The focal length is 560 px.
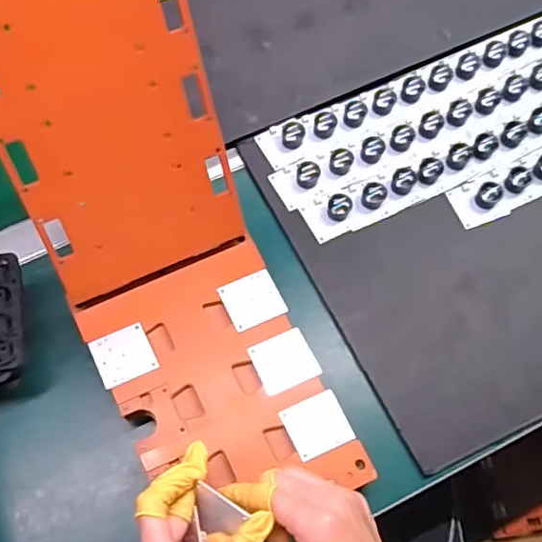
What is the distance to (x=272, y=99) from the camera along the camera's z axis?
23.72 inches

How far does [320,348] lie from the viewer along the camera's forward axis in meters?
0.506

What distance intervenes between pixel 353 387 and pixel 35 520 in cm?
29.1

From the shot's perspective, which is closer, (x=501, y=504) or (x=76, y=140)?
(x=76, y=140)

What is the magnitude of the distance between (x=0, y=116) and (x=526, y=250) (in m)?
0.463

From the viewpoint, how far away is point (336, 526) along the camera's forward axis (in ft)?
1.053

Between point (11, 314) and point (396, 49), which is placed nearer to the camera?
point (11, 314)

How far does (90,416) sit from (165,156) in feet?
0.738

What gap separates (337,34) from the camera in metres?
0.645

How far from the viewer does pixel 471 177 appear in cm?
59.3

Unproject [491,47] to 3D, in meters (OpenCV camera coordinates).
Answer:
(0.219, -0.218, 0.647)

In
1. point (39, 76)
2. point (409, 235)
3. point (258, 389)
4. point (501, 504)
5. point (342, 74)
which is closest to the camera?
point (39, 76)

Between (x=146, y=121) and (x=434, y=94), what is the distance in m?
0.323

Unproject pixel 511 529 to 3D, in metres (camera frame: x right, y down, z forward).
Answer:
(0.389, 0.421, 0.892)

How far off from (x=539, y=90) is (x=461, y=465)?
39.5 cm

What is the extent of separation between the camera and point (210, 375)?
45.2cm

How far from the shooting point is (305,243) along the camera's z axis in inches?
21.60

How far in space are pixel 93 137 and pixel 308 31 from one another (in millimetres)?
307

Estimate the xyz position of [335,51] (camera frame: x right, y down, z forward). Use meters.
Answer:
(0.062, -0.217, 0.636)

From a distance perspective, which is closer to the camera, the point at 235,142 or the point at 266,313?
the point at 266,313

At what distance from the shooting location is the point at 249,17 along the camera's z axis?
636mm

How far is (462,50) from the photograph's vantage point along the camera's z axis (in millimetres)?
645

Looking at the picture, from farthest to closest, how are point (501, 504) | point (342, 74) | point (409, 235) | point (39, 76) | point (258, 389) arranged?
point (501, 504) → point (342, 74) → point (409, 235) → point (258, 389) → point (39, 76)
